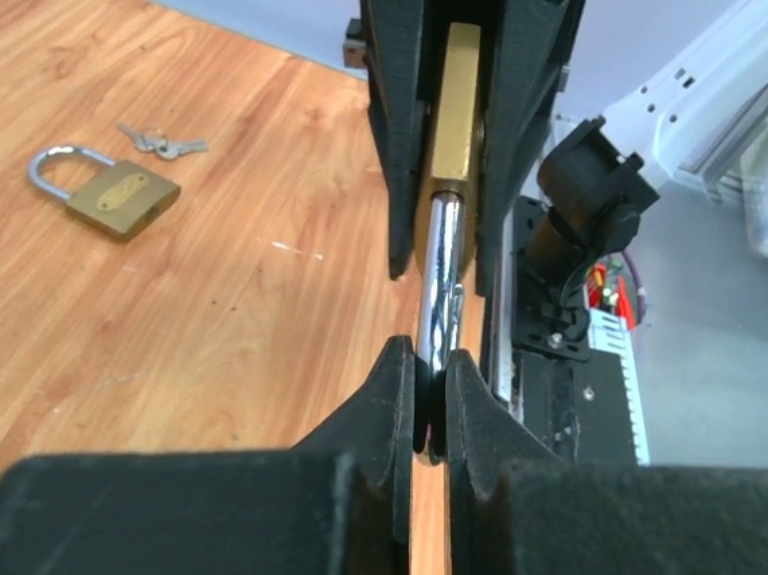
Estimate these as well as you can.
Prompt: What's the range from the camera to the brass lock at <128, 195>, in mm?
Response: 434 mm

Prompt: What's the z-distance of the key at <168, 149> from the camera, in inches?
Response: 19.5 in

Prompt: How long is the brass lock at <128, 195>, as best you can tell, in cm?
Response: 10.8 cm

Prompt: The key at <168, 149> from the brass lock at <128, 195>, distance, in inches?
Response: 3.1 in

